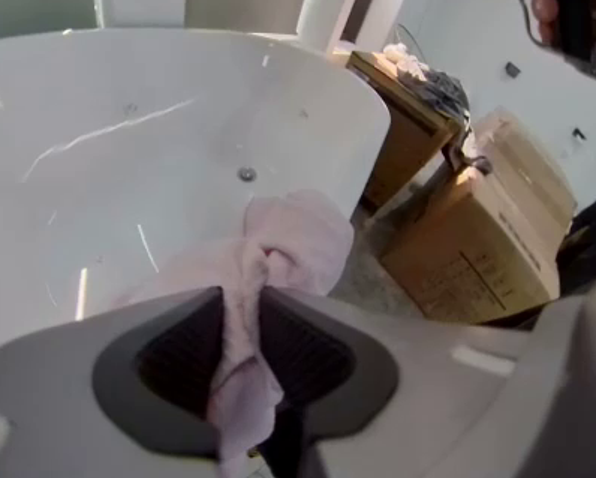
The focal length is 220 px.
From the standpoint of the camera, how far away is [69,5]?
0.168 meters

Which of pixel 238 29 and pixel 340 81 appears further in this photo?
pixel 238 29

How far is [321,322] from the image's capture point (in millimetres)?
80

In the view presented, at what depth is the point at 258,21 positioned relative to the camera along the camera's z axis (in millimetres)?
689

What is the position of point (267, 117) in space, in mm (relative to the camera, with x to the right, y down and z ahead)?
(-85, -389, 651)

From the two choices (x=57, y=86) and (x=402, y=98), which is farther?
(x=402, y=98)

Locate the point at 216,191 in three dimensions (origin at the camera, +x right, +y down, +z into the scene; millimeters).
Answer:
(-211, -122, 552)

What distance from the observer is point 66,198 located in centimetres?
33.9

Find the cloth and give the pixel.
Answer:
[298,241]

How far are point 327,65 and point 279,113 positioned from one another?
0.700 ft

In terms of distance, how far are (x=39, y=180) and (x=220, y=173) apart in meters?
0.482

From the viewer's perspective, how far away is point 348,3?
74.0 cm

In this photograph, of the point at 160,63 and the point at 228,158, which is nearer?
the point at 160,63

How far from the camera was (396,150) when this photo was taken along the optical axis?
29.35 inches

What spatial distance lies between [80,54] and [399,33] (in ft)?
6.715

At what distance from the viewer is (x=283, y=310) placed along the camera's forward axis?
0.307 feet

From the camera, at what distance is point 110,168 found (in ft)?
1.351

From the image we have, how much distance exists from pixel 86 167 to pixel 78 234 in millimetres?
182
